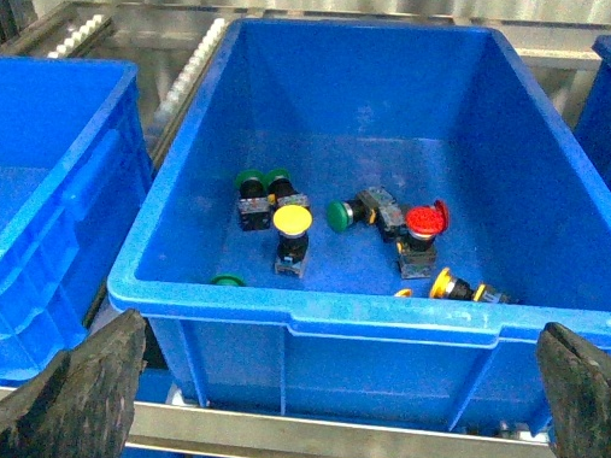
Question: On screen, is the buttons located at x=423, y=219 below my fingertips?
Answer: No.

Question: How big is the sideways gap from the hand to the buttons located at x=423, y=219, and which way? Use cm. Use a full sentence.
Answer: The lateral shift required before the jaws line up with the buttons located at x=423, y=219 is 13.2 centimetres right.

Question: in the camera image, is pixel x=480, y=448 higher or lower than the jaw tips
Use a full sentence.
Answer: In the camera image, pixel x=480, y=448 appears lower than the jaw tips.

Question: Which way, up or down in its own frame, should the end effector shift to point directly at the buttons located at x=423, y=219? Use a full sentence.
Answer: To aim directly at the buttons located at x=423, y=219, the end effector must shift, in its own frame, down.

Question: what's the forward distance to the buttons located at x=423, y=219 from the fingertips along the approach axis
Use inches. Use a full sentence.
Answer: The gripper's remaining advance to be level with the buttons located at x=423, y=219 is 14.9 inches.

